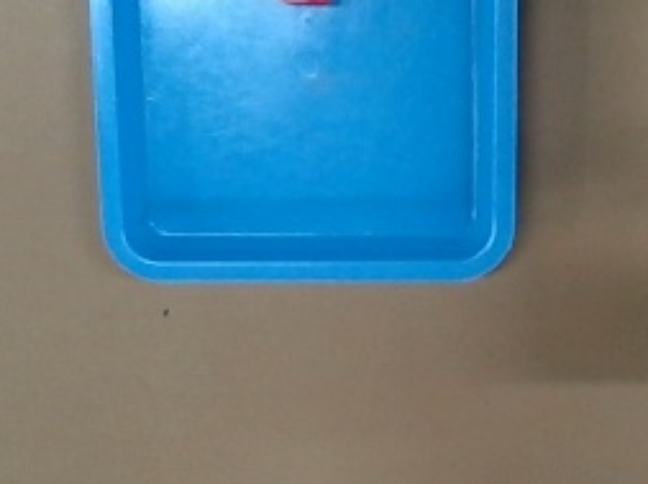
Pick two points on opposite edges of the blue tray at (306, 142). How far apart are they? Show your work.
Real size ≈ 26.5 cm
Edge pixels: (90, 7), (516, 7)
Size in the image = 516 - 90 = 426 px
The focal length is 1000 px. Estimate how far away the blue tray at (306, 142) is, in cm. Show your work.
Distance from the camera = focal length · real size / size in the image = 1000 · 26.5 / 426 = 62.2 cm
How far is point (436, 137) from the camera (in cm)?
65.2
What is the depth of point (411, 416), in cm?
68.5
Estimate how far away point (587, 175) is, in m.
0.656
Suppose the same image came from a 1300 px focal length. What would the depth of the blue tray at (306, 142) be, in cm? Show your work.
Distance from the camera = focal length · real size / size in the image = 1300 · 26.5 / 426 = 80.9 cm
